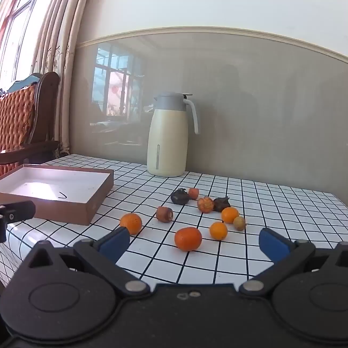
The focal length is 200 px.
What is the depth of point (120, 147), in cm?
80.0
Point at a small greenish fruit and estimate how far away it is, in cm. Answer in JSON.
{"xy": [239, 223], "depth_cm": 37.6}
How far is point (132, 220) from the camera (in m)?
0.32
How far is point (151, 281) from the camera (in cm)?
23.4
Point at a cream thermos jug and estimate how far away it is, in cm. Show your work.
Location: (167, 136)
Endpoints: (168, 176), (179, 93)
Size in the image = √((179 - 168)² + (176 - 93)²) = 84 px
Physical size ≈ 27.0 cm
Depth = focal length · physical size / size in the image = 200 · 27.0 / 84 = 64.3 cm
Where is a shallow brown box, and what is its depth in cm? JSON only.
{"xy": [87, 211], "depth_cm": 32.7}
